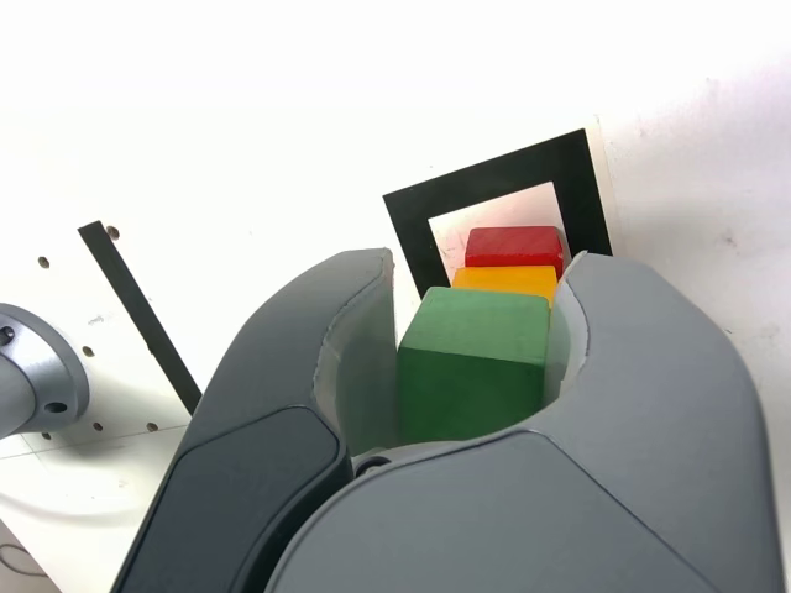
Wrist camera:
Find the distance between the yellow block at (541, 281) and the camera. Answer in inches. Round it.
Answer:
7 inches
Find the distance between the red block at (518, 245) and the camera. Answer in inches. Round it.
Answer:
8 inches
